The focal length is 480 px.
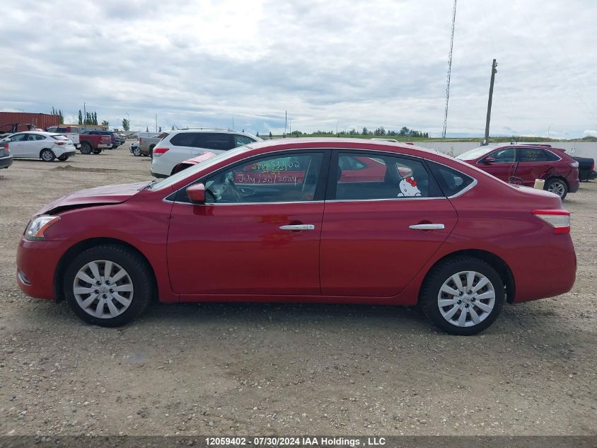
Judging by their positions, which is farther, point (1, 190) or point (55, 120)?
point (55, 120)

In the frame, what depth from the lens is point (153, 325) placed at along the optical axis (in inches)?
166

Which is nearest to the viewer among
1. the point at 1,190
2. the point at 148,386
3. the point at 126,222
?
the point at 148,386

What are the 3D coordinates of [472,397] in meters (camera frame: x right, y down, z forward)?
(1.17, 1.17, 3.26)

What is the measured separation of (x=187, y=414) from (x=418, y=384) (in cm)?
158

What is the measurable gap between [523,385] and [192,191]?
2894 millimetres

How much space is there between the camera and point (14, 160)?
81.2 feet

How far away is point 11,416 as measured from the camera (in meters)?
2.88

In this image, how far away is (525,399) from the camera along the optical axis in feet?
10.7

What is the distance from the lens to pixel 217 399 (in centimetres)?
314

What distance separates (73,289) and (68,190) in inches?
413

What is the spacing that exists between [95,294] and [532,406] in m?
3.44

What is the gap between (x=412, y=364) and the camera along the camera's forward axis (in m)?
3.69

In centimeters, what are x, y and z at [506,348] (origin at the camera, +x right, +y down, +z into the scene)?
(172, 103, 402)

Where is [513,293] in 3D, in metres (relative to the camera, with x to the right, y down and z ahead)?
(1.88, 0.60, 4.22)

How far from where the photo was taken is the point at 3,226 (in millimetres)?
8090

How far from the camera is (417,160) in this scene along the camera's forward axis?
14.0 ft

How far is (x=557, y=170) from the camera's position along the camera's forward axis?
13393 millimetres

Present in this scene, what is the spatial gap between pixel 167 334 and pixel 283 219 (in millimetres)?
1374

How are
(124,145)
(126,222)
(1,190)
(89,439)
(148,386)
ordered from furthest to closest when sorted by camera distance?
1. (124,145)
2. (1,190)
3. (126,222)
4. (148,386)
5. (89,439)

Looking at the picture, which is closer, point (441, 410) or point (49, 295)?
point (441, 410)

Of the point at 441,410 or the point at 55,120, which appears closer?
the point at 441,410

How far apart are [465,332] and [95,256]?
3209mm
